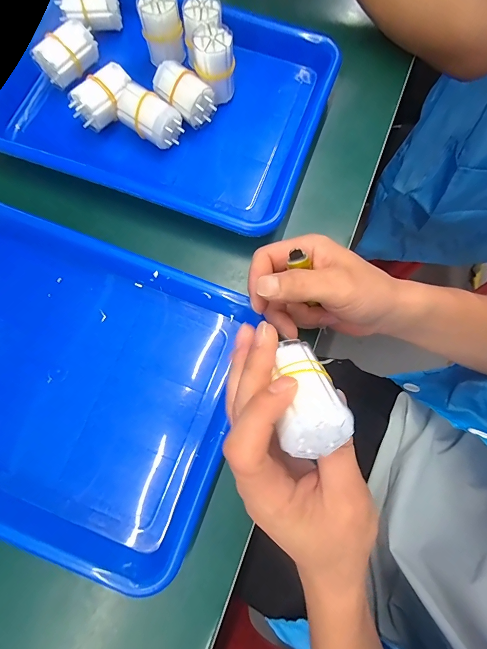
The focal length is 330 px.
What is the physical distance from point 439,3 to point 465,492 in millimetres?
500

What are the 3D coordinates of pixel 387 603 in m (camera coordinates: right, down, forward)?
(0.151, 0.294, 0.351)

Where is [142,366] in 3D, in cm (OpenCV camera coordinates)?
(-9.4, 3.9, 31.0)

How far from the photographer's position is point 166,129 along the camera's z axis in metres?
0.329

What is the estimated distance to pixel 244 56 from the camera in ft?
1.252

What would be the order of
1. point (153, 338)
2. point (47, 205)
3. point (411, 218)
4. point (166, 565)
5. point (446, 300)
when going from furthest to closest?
point (411, 218)
point (47, 205)
point (153, 338)
point (446, 300)
point (166, 565)

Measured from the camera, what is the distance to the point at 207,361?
1.021 feet

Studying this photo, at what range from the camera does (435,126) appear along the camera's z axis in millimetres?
536

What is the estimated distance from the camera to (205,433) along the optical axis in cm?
29.7

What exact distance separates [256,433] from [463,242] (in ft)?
2.495

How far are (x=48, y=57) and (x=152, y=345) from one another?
1.017 feet

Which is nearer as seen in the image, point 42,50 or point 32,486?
point 32,486

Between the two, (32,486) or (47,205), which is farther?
(47,205)

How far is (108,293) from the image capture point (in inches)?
12.74

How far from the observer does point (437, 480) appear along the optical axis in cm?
35.4

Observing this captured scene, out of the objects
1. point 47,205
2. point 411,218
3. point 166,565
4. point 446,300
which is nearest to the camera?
point 166,565

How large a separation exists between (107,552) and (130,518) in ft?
0.088

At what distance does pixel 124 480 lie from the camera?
28.5 centimetres

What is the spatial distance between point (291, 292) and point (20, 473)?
272mm

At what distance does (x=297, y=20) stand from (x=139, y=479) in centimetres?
61.4

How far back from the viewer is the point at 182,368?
310 millimetres

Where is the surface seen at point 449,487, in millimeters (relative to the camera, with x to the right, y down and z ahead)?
(213, 168, 345)
